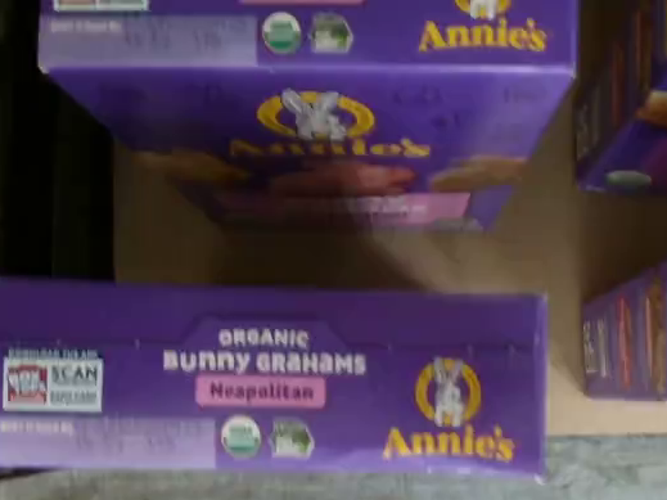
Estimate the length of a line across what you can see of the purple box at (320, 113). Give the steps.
Physical size ≈ 13.5 cm
Edges: (94, 113), (551, 113)
Size in pixels = 551 − 94 = 457 px
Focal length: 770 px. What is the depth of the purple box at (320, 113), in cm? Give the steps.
Distance from the camera = focal length × physical size ÷ size in pixels = 770 × 13.5 ÷ 457 = 22.7 cm
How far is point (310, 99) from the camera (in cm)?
21.7
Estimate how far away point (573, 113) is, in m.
0.403
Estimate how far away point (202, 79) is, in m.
0.206
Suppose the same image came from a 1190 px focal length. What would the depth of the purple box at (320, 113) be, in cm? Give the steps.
Distance from the camera = focal length × physical size ÷ size in pixels = 1190 × 13.5 ÷ 457 = 35.2 cm
